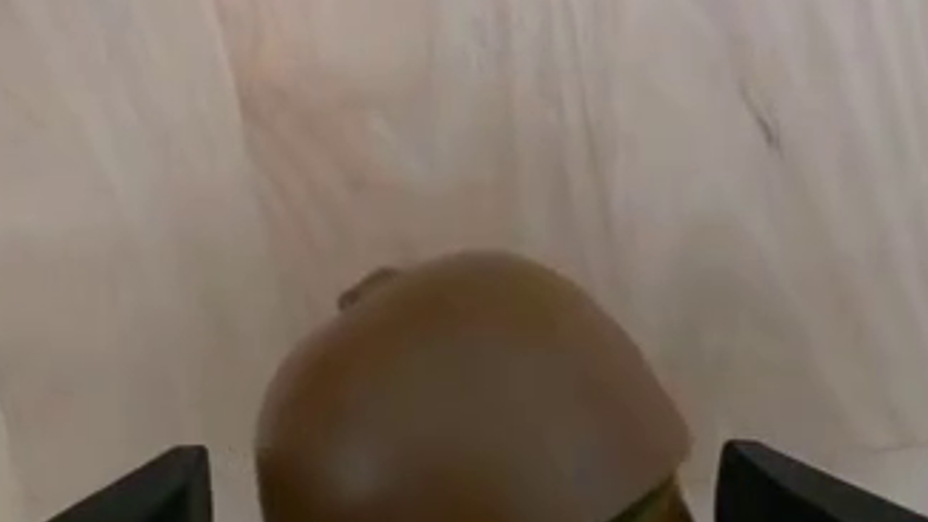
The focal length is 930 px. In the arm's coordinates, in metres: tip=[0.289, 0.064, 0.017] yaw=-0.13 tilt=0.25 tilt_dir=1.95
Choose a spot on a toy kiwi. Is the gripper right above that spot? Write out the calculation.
Toy kiwi: at (472, 437)
Spot straight below the gripper: (460, 482)
Error right in the picture ~ 0.002 m
Error up in the picture ~ 0.009 m
Picture right, in the arm's axes = (cos(yaw), sin(yaw)) = (cos(-0.13), sin(-0.13)) = (0.992, -0.130)
Picture up, in the arm's axes = (-sin(yaw), cos(yaw)) = (0.130, 0.992)
Move = error right * picture right + error up * picture up = 0.002 * (0.992, -0.130) + 0.009 * (0.130, 0.992) = (0.003, 0.009) m
Target = tip + move = (0.289, 0.064) + (0.003, 0.009) = (0.292, 0.073) m
Distance to move = sqrt(0.003**2 + 0.009**2) = 0.009 m
Lined up (within 0.02 m)? 0.009 < 0.02, so yes
